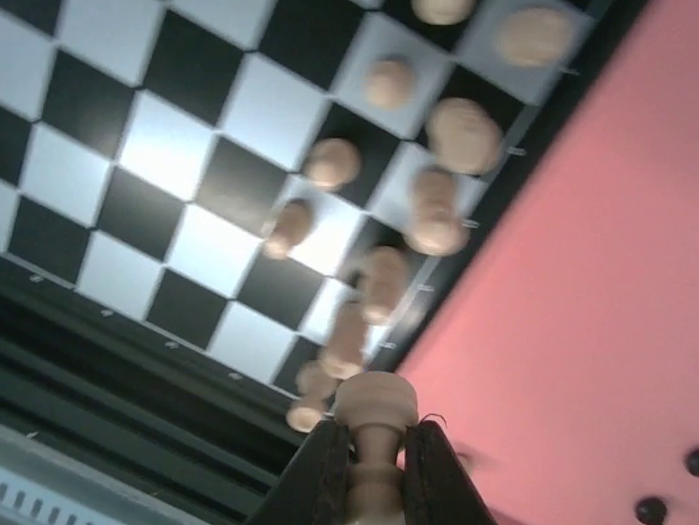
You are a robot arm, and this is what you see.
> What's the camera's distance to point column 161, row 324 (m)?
0.232 m
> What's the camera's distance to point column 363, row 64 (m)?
0.178 m
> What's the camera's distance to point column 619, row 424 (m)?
0.239 m
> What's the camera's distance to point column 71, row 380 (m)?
0.274 m
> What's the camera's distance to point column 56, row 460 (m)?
0.294 m
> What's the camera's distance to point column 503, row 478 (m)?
0.260 m
